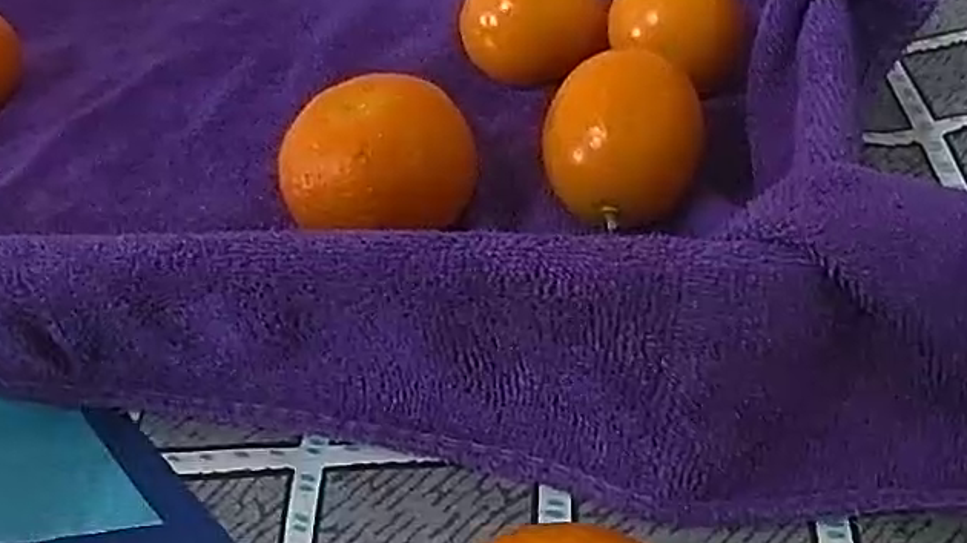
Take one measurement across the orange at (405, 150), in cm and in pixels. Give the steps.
Physical size ≈ 3.9 cm
Opposite edges: (278, 150), (476, 150)
Size in pixels = 476 − 278 = 198 px
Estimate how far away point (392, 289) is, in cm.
13.8
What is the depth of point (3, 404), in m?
0.18
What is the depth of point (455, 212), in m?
0.18
